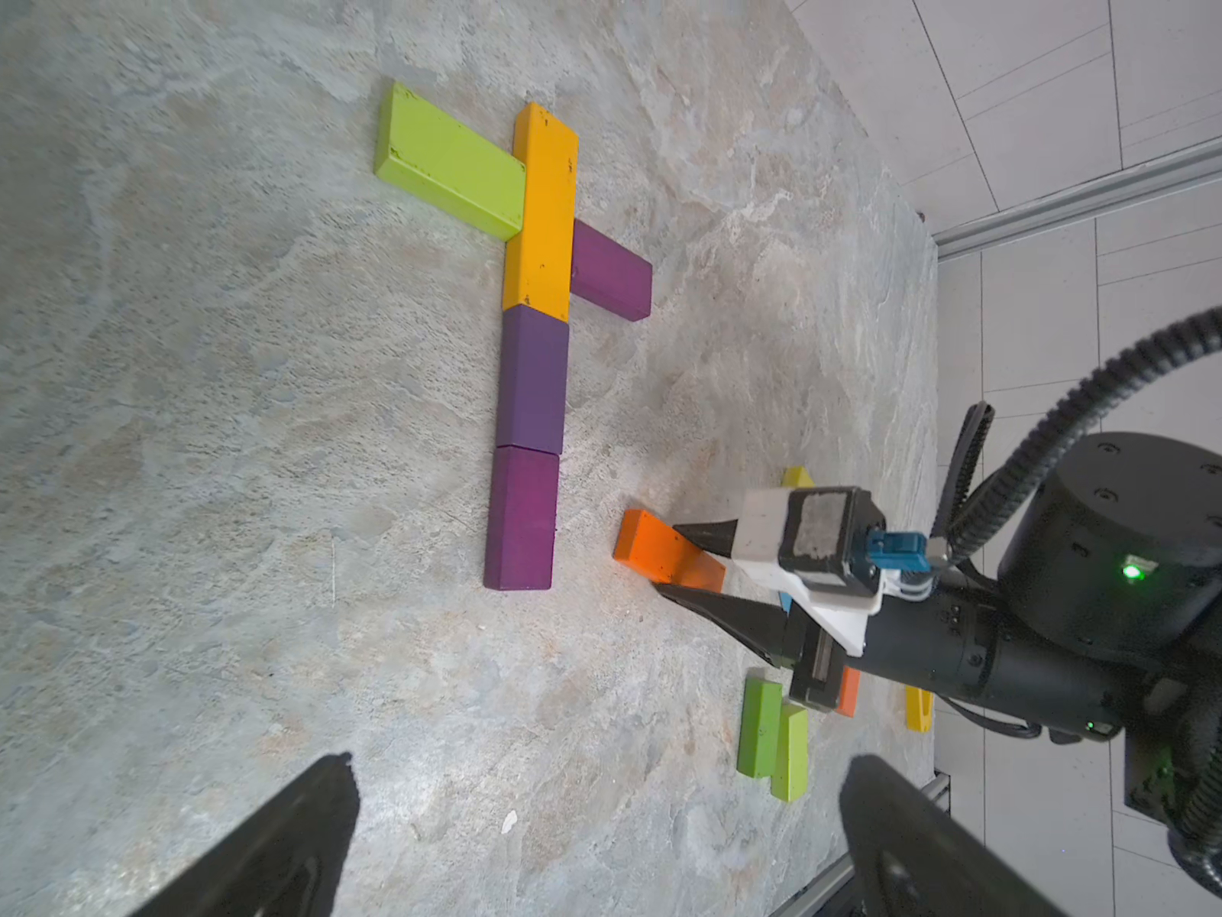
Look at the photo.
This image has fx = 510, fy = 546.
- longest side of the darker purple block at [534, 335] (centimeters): 5.9
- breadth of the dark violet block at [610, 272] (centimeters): 3.3
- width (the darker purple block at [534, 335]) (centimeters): 3.0
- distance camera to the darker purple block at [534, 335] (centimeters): 23.1
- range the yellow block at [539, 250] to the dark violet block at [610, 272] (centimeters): 4.6
